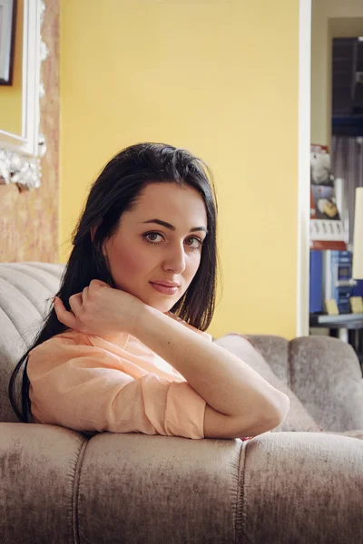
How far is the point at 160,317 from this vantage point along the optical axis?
102cm

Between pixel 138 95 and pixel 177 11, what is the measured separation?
0.41 metres

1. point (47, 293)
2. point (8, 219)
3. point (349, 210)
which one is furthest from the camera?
point (349, 210)

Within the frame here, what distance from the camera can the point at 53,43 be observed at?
112 inches

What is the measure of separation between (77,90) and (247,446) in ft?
7.81

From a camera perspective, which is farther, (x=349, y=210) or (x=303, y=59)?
(x=349, y=210)

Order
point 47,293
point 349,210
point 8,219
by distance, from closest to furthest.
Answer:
point 47,293
point 8,219
point 349,210

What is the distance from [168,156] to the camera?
3.80ft

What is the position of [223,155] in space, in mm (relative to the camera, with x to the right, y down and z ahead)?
(188, -520, 2947)

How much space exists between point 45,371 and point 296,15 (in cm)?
236

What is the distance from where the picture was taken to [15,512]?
0.87 metres

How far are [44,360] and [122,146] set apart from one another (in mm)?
2020

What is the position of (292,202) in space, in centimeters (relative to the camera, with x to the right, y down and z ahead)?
(49, -31, 292)

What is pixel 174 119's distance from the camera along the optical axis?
2.96 metres

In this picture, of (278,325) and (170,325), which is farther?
(278,325)

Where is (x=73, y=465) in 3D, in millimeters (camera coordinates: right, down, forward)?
(-146, 260, 888)

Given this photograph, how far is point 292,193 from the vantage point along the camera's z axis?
2.92 metres

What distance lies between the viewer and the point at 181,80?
2.95m

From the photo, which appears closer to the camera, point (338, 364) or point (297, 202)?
point (338, 364)

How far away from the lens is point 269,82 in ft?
9.60

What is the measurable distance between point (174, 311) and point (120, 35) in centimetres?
199

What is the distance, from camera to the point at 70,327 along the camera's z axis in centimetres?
115

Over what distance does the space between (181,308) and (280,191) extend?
5.62 feet
